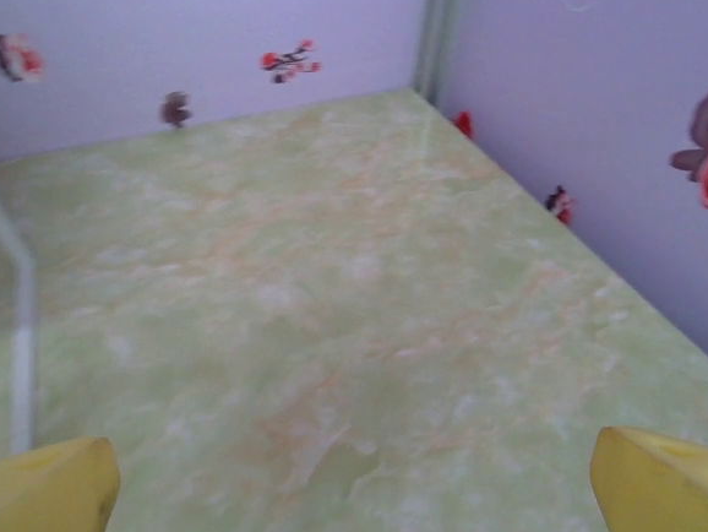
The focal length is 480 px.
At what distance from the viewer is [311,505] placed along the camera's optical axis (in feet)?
0.880

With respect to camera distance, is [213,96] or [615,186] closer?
[615,186]

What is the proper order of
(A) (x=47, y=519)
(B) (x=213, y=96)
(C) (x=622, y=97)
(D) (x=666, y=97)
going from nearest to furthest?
(A) (x=47, y=519), (D) (x=666, y=97), (C) (x=622, y=97), (B) (x=213, y=96)

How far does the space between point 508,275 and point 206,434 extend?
26.6cm

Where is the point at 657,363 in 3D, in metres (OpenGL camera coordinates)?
(0.222, -0.071, -0.349)

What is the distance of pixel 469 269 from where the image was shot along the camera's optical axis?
0.406m

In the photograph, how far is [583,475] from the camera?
28.9 centimetres

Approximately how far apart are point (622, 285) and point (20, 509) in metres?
0.434

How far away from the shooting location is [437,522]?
10.48 inches

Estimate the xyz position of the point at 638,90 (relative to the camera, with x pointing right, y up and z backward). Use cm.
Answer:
(23.0, 14.2, -38.7)

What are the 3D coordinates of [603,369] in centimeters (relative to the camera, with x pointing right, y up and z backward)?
(17.9, -7.5, -34.3)

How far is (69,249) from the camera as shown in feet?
1.299

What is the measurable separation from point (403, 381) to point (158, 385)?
16.5cm

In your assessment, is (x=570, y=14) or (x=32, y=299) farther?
(x=570, y=14)

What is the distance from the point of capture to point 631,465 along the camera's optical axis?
0.082 metres

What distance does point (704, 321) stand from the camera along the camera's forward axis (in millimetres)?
388

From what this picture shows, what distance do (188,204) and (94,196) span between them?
0.090 meters

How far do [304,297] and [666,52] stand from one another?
0.331 m

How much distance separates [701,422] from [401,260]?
0.238 metres

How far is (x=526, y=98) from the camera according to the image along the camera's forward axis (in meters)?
0.502

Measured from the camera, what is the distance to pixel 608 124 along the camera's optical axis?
0.422 metres

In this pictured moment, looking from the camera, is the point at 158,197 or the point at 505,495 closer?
the point at 505,495

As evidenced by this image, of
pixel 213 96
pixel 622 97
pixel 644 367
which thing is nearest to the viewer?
pixel 644 367
